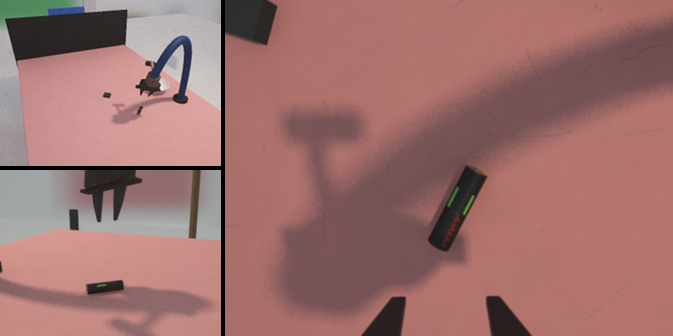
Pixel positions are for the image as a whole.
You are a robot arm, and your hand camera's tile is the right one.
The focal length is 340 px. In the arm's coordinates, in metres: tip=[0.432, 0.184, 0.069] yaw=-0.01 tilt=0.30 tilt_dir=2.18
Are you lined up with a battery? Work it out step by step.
Battery: pixel (457, 208)
Going straight down, the gripper lands at: (473, 229)
Gap right in the image ≈ -0.010 m
Gap up in the image ≈ 0.020 m
Image right, in the arm's axes = (cos(yaw), sin(yaw)) = (cos(-0.01), sin(-0.01)) = (1.000, -0.010)
Image up, in the arm's axes = (-sin(yaw), cos(yaw)) = (0.010, 1.000)
Move = gap right * image right + gap up * image up = -0.010 * (1.000, -0.010) + 0.020 * (0.010, 1.000) = (-0.010, 0.020) m
Target = tip + move = (0.432, 0.184) + (-0.010, 0.020) = (0.422, 0.204) m
Length of the move = sqrt((-0.010)^2 + 0.020^2) = 0.022 m
Lined up (within 0.02 m)? 0.022 >= 0.02, so no
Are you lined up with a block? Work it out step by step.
Block: pixel (243, 14)
Going straight down, the gripper lands at: (473, 229)
Gap right in the image ≈ -0.186 m
Gap up in the image ≈ 0.172 m
Image right, in the arm's axes = (cos(yaw), sin(yaw)) = (cos(-0.01), sin(-0.01)) = (1.000, -0.010)
Image up, in the arm's axes = (-sin(yaw), cos(yaw)) = (0.010, 1.000)
Move = gap right * image right + gap up * image up = -0.186 * (1.000, -0.010) + 0.172 * (0.010, 1.000) = (-0.184, 0.174) m
Target = tip + move = (0.432, 0.184) + (-0.184, 0.174) = (0.248, 0.358) m
Length of the move = sqrt((-0.184)^2 + 0.174^2) = 0.253 m
Lined up (within 0.02 m)? 0.253 >= 0.02, so no
